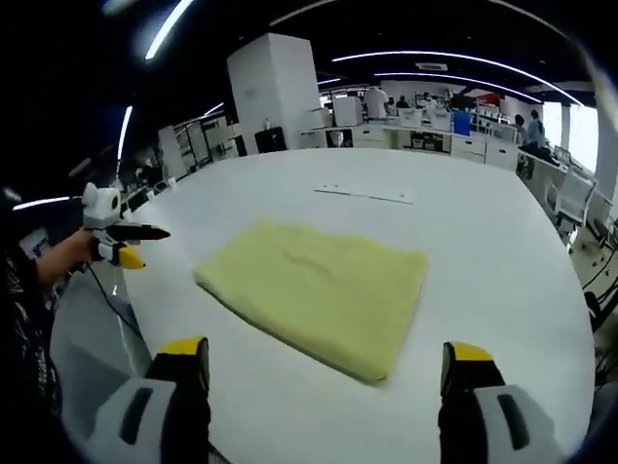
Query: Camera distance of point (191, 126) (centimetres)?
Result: Seen from the camera, point (191, 126) lies at a depth of 491.0 cm.
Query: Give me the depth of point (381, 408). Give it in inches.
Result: The camera sees point (381, 408) at a depth of 5.2 in.
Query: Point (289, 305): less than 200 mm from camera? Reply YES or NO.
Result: NO.
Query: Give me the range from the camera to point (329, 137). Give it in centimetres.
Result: The camera is separated from point (329, 137) by 316.2 cm.
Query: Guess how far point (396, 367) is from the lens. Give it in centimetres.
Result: The range from the camera to point (396, 367) is 16.5 cm.
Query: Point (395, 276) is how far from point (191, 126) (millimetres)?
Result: As the crow flies, point (191, 126) to point (395, 276) is 6826 mm.
